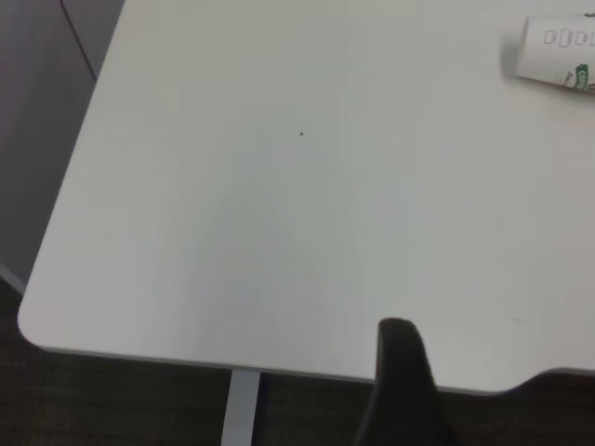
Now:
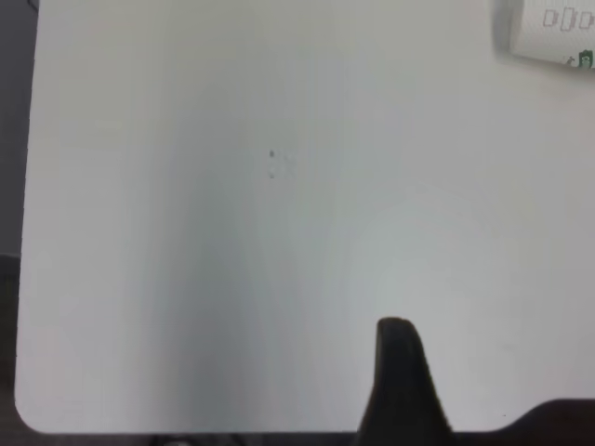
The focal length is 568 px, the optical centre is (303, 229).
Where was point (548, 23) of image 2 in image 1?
[548, 41]
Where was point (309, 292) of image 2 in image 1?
[325, 247]
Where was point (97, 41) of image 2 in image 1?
[166, 38]
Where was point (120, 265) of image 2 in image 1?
[153, 206]
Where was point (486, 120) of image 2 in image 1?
[495, 126]
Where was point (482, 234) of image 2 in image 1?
[491, 216]
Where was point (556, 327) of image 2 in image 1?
[562, 303]
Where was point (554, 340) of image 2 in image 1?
[561, 315]
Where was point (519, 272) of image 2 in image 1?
[526, 251]
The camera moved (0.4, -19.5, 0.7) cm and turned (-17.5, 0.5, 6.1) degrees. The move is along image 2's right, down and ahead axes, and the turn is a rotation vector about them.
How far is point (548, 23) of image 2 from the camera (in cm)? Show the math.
In image 1: (548, 41)
Lens distortion: small
Corrected for the turn = (548, 41) rotated by (17.5, -0.5, -6.1) degrees = (550, -211)
Disparity in y = -211 - 23 = -234 px
Pixels from centre = -211 - 229 = -440 px
Depth = (focal length * move down - pixels from centre * move ahead) / disparity = (568 * (-19.5) - (-440) * 0.7) / (-234) = (-11076 - (-308)) / (-234) = -10768 / (-234) = 46.0 cm
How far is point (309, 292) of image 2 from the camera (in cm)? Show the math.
In image 1: (325, 247)
Lens distortion: small
Corrected for the turn = (325, 247) rotated by (17.5, -0.5, -6.1) degrees = (313, 68)
Disparity in y = 68 - 292 = -224 px
Pixels from centre = 68 - 229 = -161 px
Depth = (focal length * move down - pixels from centre * move ahead) / disparity = (568 * (-19.5) - (-161) * 0.7) / (-224) = (-11076 - (-112.7)) / (-224) = -10963.3 / (-224) = 48.9 cm
